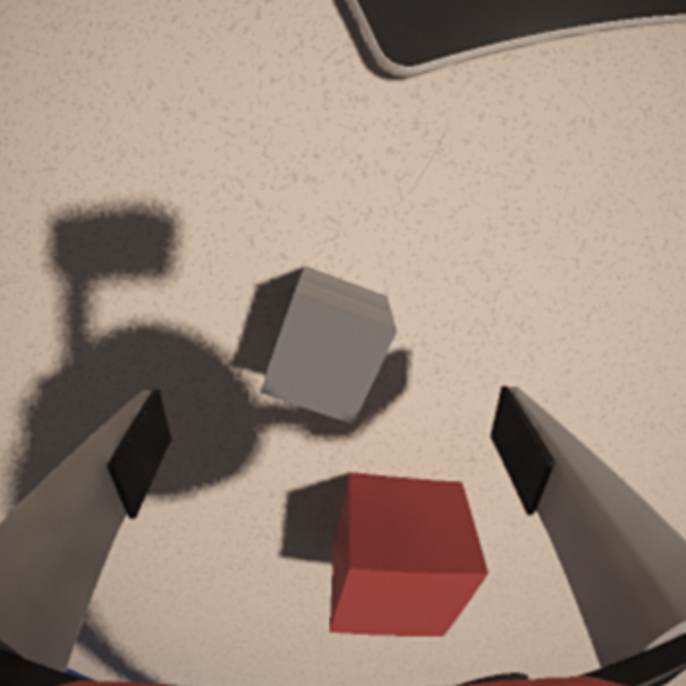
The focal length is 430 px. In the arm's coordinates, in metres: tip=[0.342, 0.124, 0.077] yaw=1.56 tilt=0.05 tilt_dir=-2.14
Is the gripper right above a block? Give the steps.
Block: pixel (330, 345)
Where the gripper would land: (332, 389)
Gap right in the picture ~ -0.001 m
Gap up in the picture ~ 0.014 m
Picture right, in the arm's axes = (cos(yaw), sin(yaw)) = (cos(1.56), sin(1.56)) = (0.011, 1.000)
Picture up, in the arm's axes = (-sin(yaw), cos(yaw)) = (-1.000, 0.011)
Move = gap right * picture right + gap up * picture up = -0.001 * (0.011, 1.000) + 0.014 * (-1.000, 0.011) = (-0.014, -0.001) m
Goal = tip + move = (0.342, 0.124) + (-0.014, -0.001) = (0.328, 0.123) m
Distance to move = sqrt((-0.014)**2 + (-0.001)**2) = 0.014 m
Lined up (within 0.02 m)? 0.014 < 0.02, so yes
